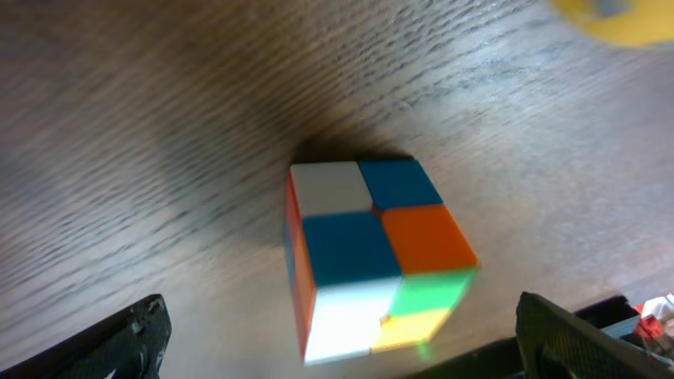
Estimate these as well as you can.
Along the gripper's pointing direction, the colour cube at (x=382, y=259) lies ahead of the fingertips by 0.6 cm.
In image space, the end effector points at the toy at (x=628, y=22) after moving up.
Aligning the claw with the colour cube at (x=382, y=259) in the gripper's frame takes 1.4 cm right and 1.4 cm up.
Measured left/right from the fingertips, the toy at (x=628, y=22) sits 5.5 cm right.
